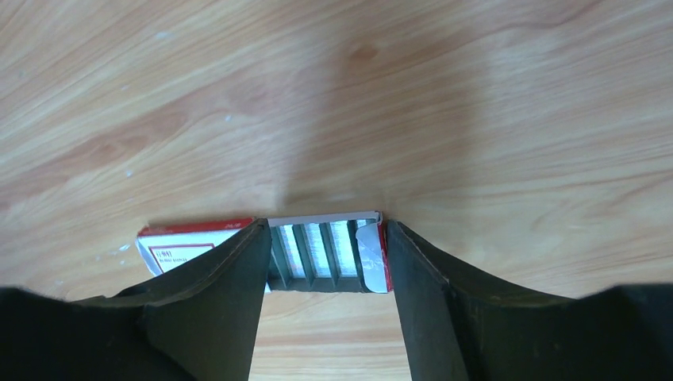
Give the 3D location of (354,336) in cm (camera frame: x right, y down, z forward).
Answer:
(1.2, 8.1, 18.6)

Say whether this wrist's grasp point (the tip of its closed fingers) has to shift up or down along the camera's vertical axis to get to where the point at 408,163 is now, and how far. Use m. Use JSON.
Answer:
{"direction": "up", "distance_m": 0.028}

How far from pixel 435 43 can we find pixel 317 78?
0.143 ft

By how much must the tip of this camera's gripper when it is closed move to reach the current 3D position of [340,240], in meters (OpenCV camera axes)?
(0.009, 0.005, 0.003)

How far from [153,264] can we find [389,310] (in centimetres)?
12.7

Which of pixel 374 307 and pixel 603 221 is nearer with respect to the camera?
pixel 603 221

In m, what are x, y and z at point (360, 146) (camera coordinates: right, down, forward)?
(0.011, -0.017, 0.136)

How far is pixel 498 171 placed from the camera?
12.8cm

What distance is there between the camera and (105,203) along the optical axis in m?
0.186

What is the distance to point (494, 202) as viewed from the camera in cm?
13.4

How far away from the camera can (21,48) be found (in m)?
0.153

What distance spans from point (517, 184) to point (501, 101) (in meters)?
0.033

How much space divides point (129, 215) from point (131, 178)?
25 millimetres

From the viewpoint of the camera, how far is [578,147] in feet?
0.386

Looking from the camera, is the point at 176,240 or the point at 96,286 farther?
the point at 96,286

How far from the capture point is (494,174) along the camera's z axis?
0.129m

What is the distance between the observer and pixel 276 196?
15.7cm

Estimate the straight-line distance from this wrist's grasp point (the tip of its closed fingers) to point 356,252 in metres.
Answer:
0.020

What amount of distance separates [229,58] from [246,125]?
0.089ft

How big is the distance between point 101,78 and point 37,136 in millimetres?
60

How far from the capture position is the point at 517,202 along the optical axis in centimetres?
13.2

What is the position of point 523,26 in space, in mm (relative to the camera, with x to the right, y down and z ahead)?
(60, -51, 106)

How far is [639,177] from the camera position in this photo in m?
0.117

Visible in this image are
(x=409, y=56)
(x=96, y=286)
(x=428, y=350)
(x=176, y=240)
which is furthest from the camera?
(x=96, y=286)

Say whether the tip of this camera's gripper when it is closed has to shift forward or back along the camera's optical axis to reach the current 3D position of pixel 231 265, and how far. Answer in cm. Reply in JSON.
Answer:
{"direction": "back", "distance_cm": 5.5}

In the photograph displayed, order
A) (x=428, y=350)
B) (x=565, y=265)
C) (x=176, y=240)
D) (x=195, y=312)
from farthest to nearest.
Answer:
(x=176, y=240), (x=565, y=265), (x=428, y=350), (x=195, y=312)

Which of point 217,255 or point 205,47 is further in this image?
point 205,47
